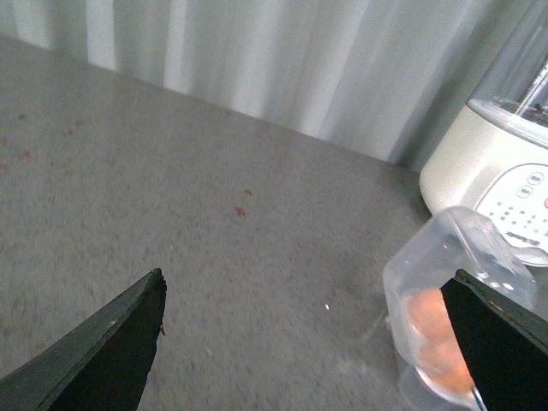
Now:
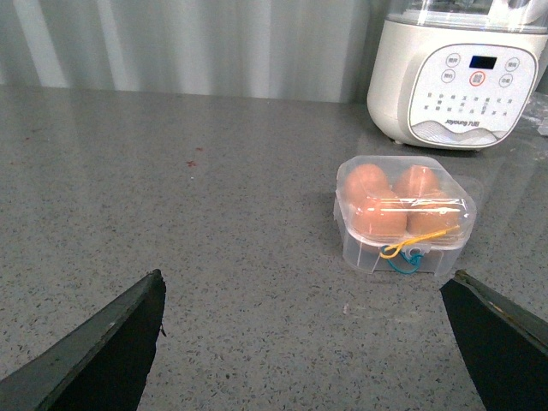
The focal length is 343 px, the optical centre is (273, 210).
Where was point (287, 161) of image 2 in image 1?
[335, 231]
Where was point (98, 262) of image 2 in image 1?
hidden
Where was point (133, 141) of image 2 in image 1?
[176, 162]
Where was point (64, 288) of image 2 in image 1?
hidden
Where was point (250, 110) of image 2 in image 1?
[297, 148]
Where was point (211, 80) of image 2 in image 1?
[265, 103]
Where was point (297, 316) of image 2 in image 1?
out of view
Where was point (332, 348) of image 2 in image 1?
out of view
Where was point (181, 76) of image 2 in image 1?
[235, 91]
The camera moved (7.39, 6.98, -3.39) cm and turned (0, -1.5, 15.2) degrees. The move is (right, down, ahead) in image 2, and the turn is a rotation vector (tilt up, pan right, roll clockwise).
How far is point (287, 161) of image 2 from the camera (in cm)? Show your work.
In image 1: (335, 231)
Lens distortion: small
With the camera's turn undone = (335, 231) rotated by (0, 1.5, -15.2) degrees = (348, 213)
Parallax in x = 348 - 287 = 61 px
Pixels from centre = 348 - 273 = 75 px
Depth = (focal length * move right - pixels from centre * move ahead) / parallax = (343 * 7.39 - 75 * (-3.39)) / 61 = (2534.77 - (-254.25)) / 61 = 2789.02 / 61 = 45.7 cm
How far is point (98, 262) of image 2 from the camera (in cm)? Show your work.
In image 1: hidden, so can't triangulate
Depth ≈ 27.5 cm
